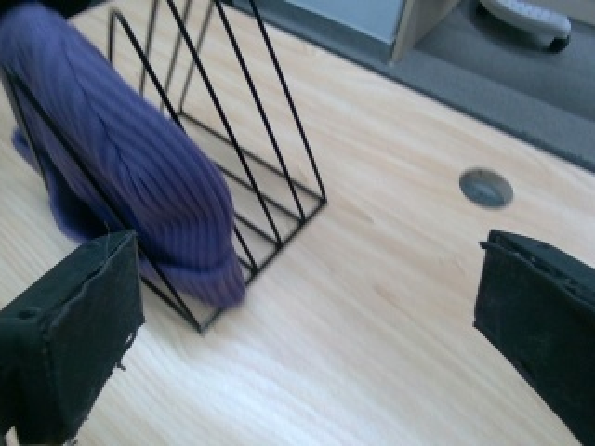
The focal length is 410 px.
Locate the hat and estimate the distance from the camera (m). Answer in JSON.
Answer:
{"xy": [132, 186], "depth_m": 0.201}

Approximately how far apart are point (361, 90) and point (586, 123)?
4.111 feet

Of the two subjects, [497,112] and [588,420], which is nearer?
[588,420]

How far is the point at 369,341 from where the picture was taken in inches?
11.68

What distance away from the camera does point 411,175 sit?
0.39m

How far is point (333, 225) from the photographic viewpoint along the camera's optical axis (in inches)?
13.88

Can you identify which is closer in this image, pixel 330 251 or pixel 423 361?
pixel 423 361

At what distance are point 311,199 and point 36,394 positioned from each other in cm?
31.6

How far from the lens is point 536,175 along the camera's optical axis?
40.0 cm

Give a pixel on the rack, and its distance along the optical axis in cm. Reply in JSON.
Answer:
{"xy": [253, 140], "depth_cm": 40.7}

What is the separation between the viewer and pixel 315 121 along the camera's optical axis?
0.43 meters

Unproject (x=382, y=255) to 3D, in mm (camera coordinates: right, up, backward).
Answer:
(69, -27, -339)

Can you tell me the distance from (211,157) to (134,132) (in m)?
0.20

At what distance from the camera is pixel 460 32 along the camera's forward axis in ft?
5.37

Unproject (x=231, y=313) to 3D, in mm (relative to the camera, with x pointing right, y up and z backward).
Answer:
(-50, -68, -301)

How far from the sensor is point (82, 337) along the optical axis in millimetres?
66

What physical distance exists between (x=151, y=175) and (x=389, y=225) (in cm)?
22.1

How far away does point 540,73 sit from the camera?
150.2 cm

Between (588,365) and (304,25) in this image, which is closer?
(588,365)
